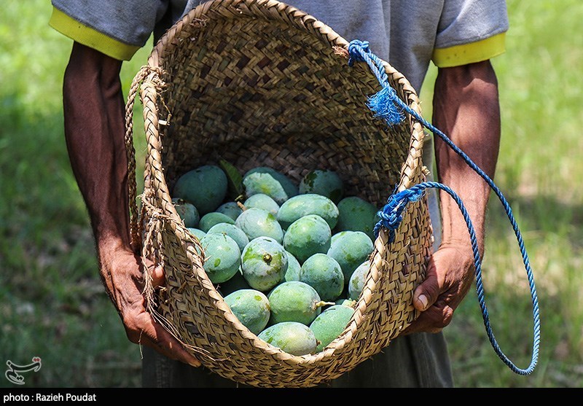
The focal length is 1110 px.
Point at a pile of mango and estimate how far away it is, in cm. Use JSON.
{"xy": [280, 248], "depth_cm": 144.3}
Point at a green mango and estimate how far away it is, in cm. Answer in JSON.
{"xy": [307, 208], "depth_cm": 152.8}
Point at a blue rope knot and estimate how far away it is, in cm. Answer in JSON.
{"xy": [387, 93], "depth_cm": 138.9}
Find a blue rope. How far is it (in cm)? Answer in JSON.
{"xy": [401, 200], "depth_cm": 134.8}
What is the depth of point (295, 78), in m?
1.548
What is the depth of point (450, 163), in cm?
165.8
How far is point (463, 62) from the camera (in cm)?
164.2
